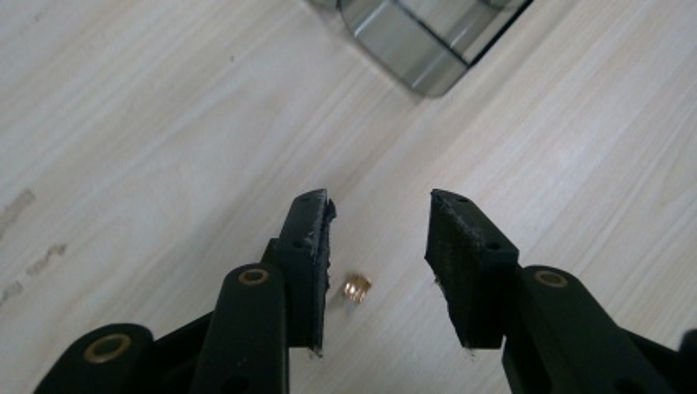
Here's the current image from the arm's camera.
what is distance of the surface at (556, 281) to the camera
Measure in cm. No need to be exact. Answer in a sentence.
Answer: The surface at (556, 281) is at a depth of 7 cm.
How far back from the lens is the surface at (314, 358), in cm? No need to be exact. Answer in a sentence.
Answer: Looking through the camera, the surface at (314, 358) is about 16 cm away.
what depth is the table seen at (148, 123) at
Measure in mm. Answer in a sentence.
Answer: From the viewpoint of this photo, the table seen at (148, 123) is 158 mm away.
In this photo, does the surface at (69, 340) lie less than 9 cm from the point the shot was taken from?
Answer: nope
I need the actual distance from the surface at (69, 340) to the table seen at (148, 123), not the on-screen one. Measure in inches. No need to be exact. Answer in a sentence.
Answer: The estimated distance from the table seen at (148, 123) to the surface at (69, 340) is 4 in.
